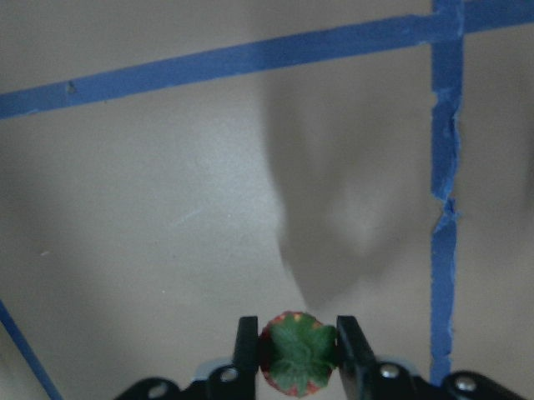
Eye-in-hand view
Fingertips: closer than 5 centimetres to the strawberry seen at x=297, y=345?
yes

